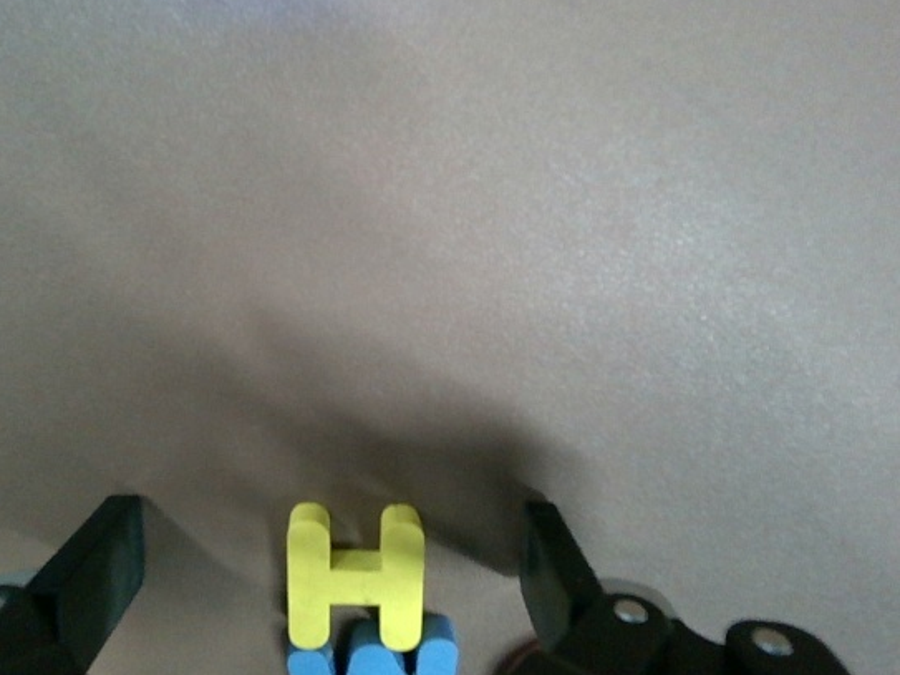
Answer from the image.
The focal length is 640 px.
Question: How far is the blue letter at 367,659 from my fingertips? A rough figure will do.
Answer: 3 centimetres.

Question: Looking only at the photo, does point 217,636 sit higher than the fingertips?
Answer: No.

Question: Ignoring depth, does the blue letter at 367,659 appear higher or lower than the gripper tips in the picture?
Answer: Lower.

